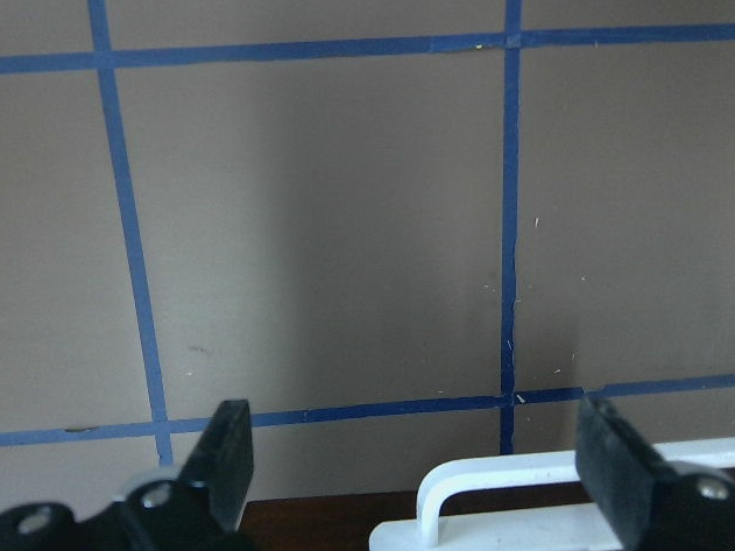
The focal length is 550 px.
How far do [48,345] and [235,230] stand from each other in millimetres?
145

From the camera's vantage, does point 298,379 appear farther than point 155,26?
Yes

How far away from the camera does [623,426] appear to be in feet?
0.399

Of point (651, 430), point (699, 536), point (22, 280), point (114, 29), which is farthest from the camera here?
point (651, 430)

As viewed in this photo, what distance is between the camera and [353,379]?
37.4 cm

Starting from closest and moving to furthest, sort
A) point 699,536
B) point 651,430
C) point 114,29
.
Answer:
1. point 699,536
2. point 114,29
3. point 651,430

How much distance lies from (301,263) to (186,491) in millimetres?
253

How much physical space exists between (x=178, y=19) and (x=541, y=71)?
21.9cm

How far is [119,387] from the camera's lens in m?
0.366

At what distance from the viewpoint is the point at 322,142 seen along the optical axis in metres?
0.337

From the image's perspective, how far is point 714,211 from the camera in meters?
0.360

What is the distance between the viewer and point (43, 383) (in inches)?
14.28

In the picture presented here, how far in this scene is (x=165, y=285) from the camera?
35.3 centimetres

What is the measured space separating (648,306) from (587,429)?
0.277 meters

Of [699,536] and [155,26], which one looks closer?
[699,536]

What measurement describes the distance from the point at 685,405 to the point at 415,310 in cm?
21.3

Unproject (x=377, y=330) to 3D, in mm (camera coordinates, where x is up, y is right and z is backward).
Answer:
(-37, 7, -366)

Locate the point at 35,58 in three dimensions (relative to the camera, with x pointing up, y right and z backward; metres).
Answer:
(0.127, -0.194, -0.318)

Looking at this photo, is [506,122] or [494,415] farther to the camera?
[494,415]

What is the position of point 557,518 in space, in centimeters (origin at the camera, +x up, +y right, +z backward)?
(-10.8, 8.4, -24.0)

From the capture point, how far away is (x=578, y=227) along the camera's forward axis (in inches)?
14.08

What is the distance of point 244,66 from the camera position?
32.5 centimetres

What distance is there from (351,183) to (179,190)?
0.349 feet
